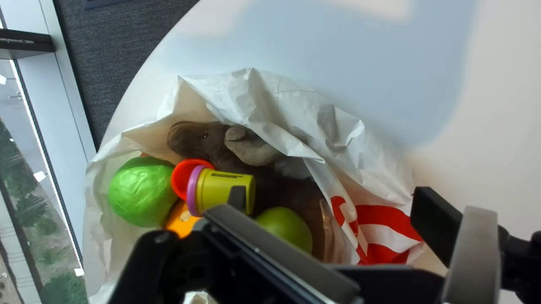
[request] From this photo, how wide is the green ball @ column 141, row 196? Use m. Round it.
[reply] 0.07 m.
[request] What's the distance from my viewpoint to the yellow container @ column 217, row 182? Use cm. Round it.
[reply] 28 cm.
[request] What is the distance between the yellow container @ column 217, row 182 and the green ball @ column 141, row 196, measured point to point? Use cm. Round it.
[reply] 9 cm.
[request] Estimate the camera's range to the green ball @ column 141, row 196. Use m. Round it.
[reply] 0.32 m.
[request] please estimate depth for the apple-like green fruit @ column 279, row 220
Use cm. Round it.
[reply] 30 cm.
